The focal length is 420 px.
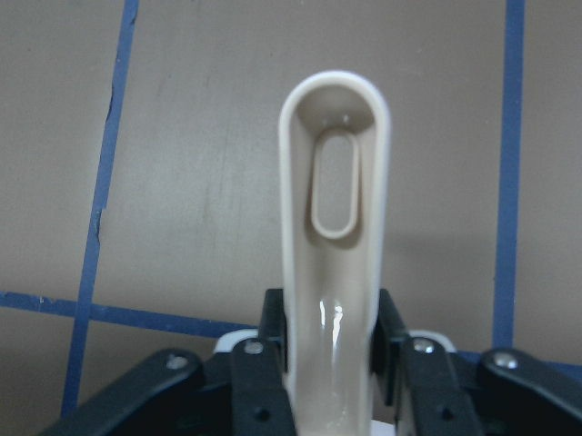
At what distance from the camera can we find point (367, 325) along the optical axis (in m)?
0.136

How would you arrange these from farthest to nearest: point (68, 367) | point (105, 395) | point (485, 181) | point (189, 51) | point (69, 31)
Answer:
1. point (69, 31)
2. point (189, 51)
3. point (68, 367)
4. point (485, 181)
5. point (105, 395)

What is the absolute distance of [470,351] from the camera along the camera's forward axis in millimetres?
222

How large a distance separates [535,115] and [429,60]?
69 mm

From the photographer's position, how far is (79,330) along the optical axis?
26.9 cm

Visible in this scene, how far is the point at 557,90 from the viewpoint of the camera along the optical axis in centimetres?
24.0

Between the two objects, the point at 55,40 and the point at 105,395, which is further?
the point at 55,40

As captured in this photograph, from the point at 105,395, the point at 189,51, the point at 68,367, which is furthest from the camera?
the point at 189,51

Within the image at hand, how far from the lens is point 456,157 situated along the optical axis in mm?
244

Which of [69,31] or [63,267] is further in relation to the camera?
[69,31]

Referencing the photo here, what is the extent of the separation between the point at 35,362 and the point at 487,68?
1.097 ft

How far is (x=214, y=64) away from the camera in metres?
0.287

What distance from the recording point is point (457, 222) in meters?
0.237

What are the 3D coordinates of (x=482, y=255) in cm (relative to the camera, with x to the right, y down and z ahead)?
(10.3, 2.2, 23.2)

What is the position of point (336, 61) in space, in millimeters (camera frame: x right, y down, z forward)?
(27, -100, 270)

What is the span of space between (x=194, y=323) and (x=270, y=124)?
0.133m

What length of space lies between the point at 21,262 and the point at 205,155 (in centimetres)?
14.6

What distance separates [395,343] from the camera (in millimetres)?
117

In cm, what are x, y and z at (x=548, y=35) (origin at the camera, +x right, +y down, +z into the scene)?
(15.0, -10.7, 24.7)

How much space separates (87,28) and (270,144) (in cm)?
17.7

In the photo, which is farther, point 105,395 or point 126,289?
point 126,289

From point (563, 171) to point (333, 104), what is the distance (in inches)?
6.26

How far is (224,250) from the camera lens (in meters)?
0.260
